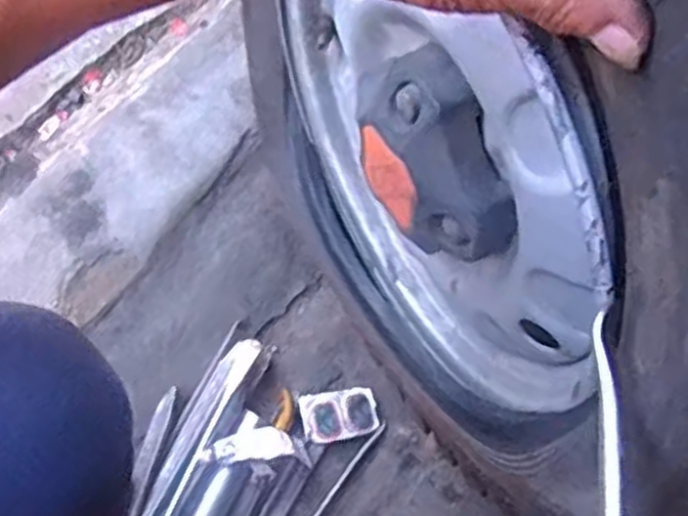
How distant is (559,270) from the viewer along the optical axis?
1.276ft

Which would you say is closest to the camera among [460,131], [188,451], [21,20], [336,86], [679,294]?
[21,20]

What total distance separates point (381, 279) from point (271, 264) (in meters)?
0.142

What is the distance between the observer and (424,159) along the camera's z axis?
417mm

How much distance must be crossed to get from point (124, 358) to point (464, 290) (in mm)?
310

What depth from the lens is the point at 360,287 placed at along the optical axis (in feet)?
1.973

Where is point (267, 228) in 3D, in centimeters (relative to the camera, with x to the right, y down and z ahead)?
(-7.1, -2.6, 70.3)

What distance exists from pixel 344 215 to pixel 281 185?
12.2 cm

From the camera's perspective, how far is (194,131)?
679 mm

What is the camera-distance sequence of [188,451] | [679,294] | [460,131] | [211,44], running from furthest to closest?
[211,44] → [188,451] → [460,131] → [679,294]

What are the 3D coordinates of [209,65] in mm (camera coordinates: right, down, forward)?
(-122, -170, 702)

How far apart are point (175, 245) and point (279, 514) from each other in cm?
24.9

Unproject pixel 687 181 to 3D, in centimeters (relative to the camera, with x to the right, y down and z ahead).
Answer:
(10.2, -2.2, 25.5)

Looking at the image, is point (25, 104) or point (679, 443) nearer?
point (679, 443)

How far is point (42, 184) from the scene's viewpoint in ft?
2.138

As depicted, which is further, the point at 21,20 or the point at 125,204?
the point at 125,204

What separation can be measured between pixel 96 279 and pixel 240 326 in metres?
0.135

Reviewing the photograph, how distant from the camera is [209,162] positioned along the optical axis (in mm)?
677

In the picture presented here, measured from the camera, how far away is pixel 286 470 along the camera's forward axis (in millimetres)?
665

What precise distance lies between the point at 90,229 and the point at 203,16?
227 millimetres

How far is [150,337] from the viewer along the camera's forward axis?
25.81 inches

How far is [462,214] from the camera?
42.1 cm
